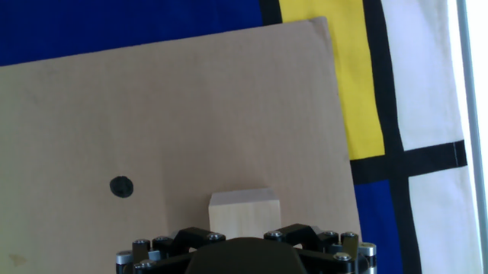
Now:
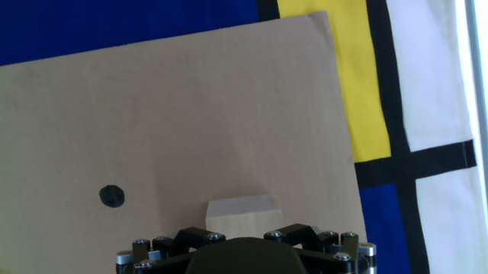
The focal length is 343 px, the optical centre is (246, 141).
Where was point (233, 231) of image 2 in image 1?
[234, 222]
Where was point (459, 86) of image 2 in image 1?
[451, 89]
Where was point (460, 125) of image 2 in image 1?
[451, 127]
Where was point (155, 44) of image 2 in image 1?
[164, 45]
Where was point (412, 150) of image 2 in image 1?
[405, 149]
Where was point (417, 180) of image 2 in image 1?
[410, 178]
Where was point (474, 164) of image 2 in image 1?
[465, 164]
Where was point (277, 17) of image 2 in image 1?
[280, 21]
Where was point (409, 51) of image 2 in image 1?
[404, 55]
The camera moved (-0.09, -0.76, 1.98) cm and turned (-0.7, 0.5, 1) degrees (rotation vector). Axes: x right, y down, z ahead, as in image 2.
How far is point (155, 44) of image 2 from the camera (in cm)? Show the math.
Same point in image 1: (164, 45)
Lens distortion: small
With the camera's turn undone = (164, 45) rotated by (0.7, -0.5, -1) degrees = (159, 42)
Parallax in x = 159 - 155 = 4 px, too small to triangulate
Depth by eye ~ 31.7 cm
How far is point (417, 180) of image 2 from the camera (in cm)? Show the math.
Same point in image 1: (410, 178)
Lens distortion: small
With the camera's turn undone = (410, 178) rotated by (0.7, -0.5, -1) degrees = (407, 171)
Parallax in x = 407 - 417 = -10 px
Pixels from centre = 407 - 246 = 161 px
Depth = (focal length * move right - pixels from centre * move ahead) / parallax = (343 * (-0.09) - 161 * 1.98) / (-10) = (-30.87 - 318.78) / (-10) = -349.65 / (-10) = 35.0 cm
